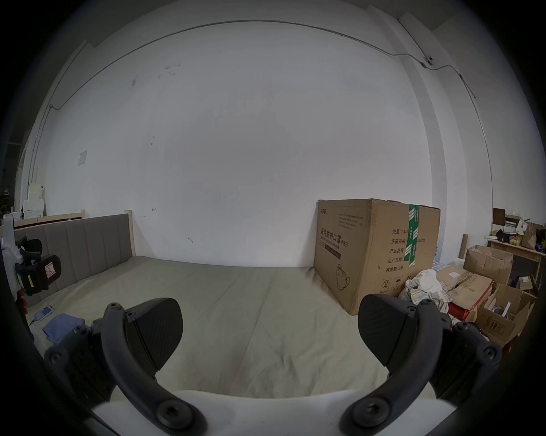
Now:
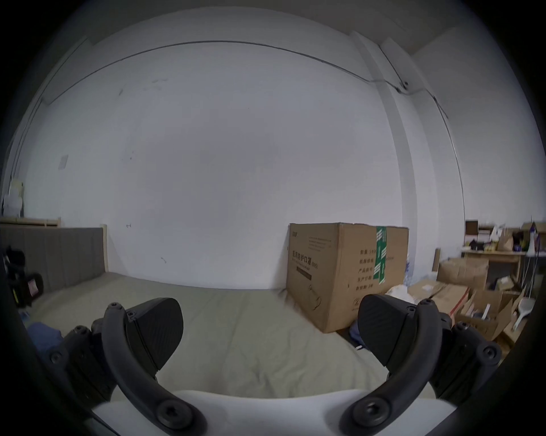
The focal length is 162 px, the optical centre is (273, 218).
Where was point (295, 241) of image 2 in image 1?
[324, 218]
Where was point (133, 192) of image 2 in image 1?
[156, 176]
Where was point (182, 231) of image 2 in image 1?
[208, 211]
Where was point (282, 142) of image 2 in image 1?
[307, 116]
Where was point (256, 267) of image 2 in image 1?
[284, 245]
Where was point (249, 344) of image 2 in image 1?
[275, 324]
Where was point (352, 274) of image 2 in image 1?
[383, 254]
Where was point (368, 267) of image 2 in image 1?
[400, 248]
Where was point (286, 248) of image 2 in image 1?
[315, 225]
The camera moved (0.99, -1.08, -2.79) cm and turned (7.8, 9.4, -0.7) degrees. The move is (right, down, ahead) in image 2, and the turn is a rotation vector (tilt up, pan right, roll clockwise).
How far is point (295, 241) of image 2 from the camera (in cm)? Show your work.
In image 1: (324, 218)
Lens distortion: small
With the camera's turn undone = (324, 218) rotated by (-7.8, -9.4, 0.7) degrees = (296, 240)
Parallax in x = 296 − 295 = 1 px, too small to triangulate
Depth by eye ≈ 105.9 cm
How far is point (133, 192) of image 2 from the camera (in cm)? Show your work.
In image 1: (156, 176)
Lens distortion: too large to triangulate
Depth by eye ≈ 93.0 cm
